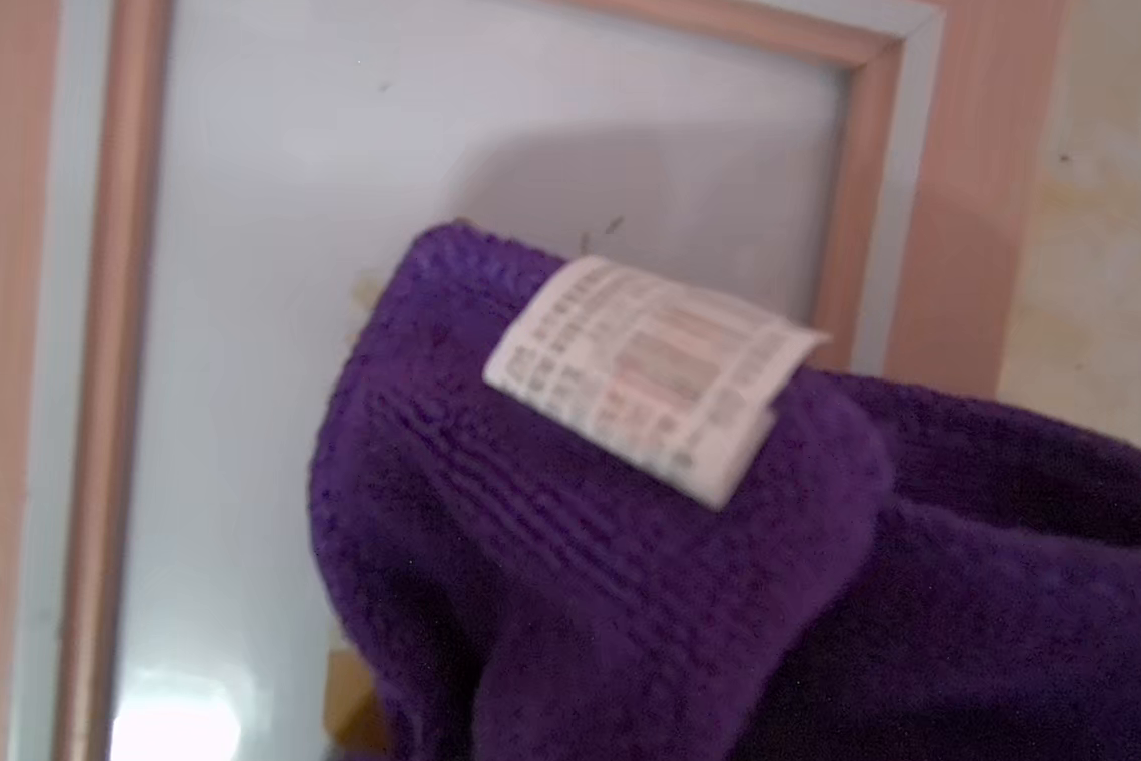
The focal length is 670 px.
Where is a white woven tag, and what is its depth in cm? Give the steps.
Position in the image: (660, 363)
Opposite edges: (538, 293), (771, 424)
Span in pixels = sqrt((771 - 538)^2 + (424 - 293)^2) = 267 px
Physical span ≈ 2.5 cm
Depth = focal length * physical span / span in pixels = 670 * 2.5 / 267 = 6.3 cm
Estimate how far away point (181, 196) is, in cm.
9.4
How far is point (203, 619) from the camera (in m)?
0.10
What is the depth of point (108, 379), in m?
0.09
